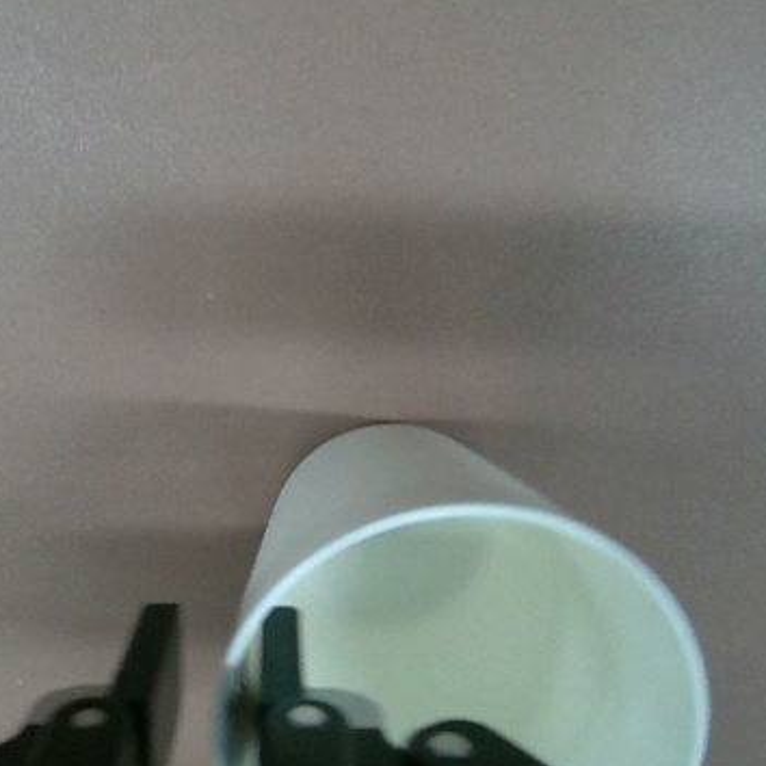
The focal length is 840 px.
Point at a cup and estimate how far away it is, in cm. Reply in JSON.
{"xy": [451, 598], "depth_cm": 21.1}
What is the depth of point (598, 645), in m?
0.167
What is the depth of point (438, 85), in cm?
18.8
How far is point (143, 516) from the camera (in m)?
0.206
